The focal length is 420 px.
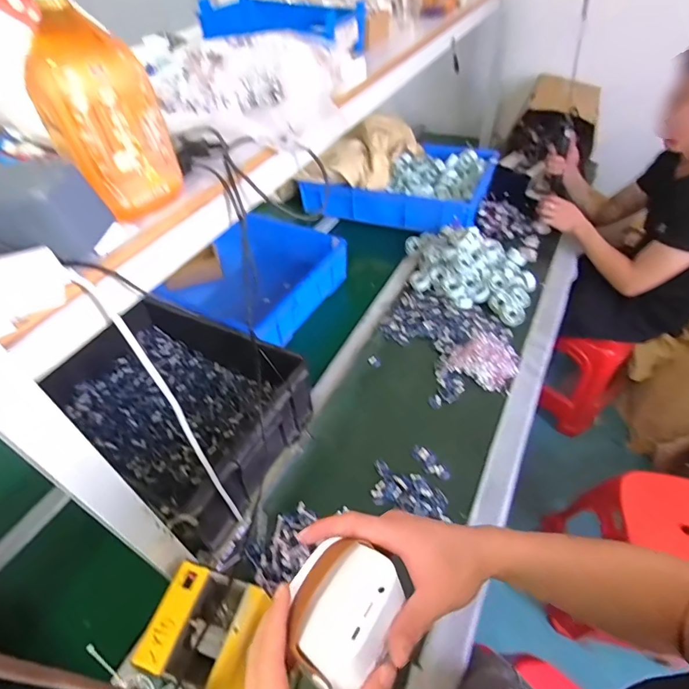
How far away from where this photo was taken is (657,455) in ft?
4.94

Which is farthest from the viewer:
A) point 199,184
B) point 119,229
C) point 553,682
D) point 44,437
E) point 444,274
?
point 444,274

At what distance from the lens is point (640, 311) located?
1.39 metres

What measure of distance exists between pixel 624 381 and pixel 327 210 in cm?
143.4

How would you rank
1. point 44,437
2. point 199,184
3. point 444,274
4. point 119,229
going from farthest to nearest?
point 444,274 → point 199,184 → point 119,229 → point 44,437

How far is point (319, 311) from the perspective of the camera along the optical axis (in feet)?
4.54

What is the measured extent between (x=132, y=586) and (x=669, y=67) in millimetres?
1905

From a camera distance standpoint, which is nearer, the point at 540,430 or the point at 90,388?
the point at 90,388

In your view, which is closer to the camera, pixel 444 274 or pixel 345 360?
pixel 345 360

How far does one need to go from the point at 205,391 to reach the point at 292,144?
0.58m

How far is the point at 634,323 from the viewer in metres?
1.43

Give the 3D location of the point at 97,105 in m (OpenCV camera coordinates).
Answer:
(-0.223, -0.215, 0.376)

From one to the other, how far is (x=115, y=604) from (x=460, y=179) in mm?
1591

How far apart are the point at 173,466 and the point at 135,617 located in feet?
0.84

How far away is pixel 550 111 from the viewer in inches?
67.39

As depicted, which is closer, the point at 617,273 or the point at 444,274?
the point at 444,274

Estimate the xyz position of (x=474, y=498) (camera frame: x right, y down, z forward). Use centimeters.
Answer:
(25.1, 29.8, 80.7)

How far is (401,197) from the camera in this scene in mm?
1437

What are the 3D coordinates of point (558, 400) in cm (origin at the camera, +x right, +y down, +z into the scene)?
(91.9, 24.0, 180.3)

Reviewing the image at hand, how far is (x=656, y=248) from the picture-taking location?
4.107ft

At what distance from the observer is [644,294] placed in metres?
1.32

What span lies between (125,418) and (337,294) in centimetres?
79.2

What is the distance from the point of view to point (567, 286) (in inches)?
49.19
